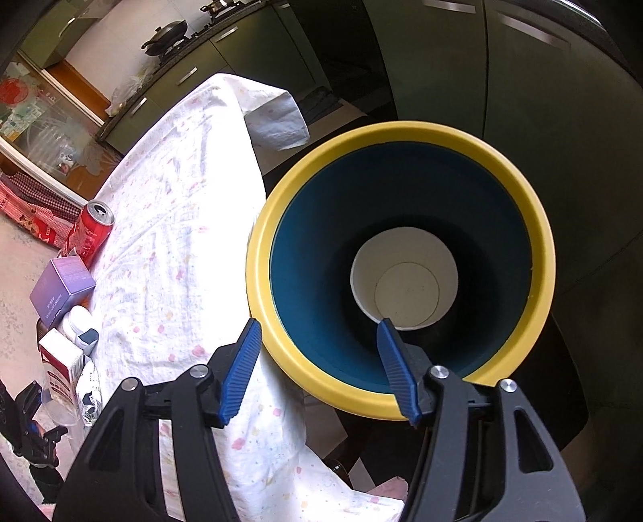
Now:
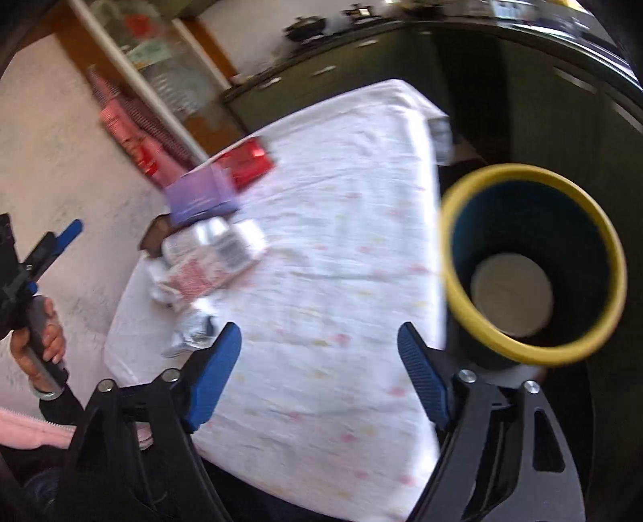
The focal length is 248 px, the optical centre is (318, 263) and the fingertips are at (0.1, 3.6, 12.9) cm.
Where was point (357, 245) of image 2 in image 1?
[156, 323]
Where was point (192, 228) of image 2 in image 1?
[61, 323]
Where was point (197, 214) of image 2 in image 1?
[58, 312]
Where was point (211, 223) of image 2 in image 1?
[72, 315]
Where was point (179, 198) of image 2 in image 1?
[40, 303]
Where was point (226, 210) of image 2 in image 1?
[80, 297]
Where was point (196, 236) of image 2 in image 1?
[65, 331]
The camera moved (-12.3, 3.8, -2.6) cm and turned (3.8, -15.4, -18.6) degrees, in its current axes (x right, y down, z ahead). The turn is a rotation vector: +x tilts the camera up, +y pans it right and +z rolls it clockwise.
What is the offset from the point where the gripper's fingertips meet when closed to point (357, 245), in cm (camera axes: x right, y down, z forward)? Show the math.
In image 1: (156, 323)
Lens distortion: too large to triangulate
Depth by eye ≈ 20.9 cm
Right of the camera = (x − centre x) × depth ÷ focal length = (357 − 318) × 20.9 ÷ 248 = 3.3 cm
Down from the camera = (y − centre y) × depth ÷ focal length = (245 − 263) × 20.9 ÷ 248 = -1.5 cm
From the fingertips = (right, down, depth) − fingertips = (3.3, -1.5, 20.9) − (0.1, 3.6, 12.9) = (3.2, -5.1, 8.0) cm
Between the fingers? no
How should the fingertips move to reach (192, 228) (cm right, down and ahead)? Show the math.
In image 1: (61, 323)
Lens distortion: too large to triangulate
Depth by eye ≈ 27.7 cm
Right of the camera ≈ -15.7 cm
Down from the camera ≈ -4.3 cm
From the fingertips = (right, down, depth) − fingertips = (-15.7, -4.3, 27.7) − (0.1, 3.6, 12.9) = (-15.8, -7.9, 14.8) cm
Between the fingers? no
